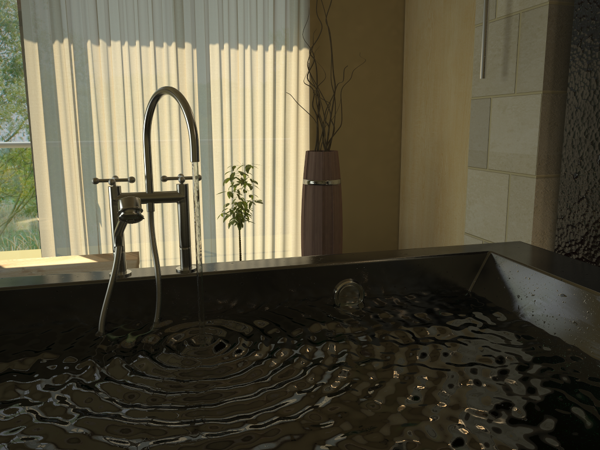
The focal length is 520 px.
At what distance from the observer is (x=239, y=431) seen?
83cm

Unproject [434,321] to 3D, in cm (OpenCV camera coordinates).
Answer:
(33, 26, 129)

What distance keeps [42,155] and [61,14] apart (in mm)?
843

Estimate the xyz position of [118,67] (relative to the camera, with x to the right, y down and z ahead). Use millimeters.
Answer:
(-1119, -925, 3205)

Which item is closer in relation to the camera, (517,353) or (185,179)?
(517,353)

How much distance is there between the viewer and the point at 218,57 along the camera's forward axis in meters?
3.34

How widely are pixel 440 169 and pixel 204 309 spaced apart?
2.29 metres

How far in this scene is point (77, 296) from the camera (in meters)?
1.26

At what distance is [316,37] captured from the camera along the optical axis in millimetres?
3507

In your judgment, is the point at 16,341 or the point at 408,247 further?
the point at 408,247

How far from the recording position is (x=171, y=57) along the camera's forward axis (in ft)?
10.7

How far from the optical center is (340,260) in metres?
1.44

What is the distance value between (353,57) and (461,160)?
1.12m

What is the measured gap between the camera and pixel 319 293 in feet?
4.65

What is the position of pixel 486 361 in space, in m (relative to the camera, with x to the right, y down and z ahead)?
(0.39, 0.30, 1.08)

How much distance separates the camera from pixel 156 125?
131 inches

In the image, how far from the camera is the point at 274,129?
138 inches

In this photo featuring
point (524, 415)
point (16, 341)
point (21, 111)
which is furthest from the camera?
point (21, 111)

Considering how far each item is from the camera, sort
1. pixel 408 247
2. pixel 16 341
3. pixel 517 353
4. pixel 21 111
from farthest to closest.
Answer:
pixel 408 247, pixel 21 111, pixel 16 341, pixel 517 353

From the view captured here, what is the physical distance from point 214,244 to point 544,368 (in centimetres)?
270

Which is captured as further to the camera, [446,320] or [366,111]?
[366,111]

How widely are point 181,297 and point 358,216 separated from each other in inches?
102

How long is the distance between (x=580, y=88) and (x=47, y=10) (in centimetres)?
286
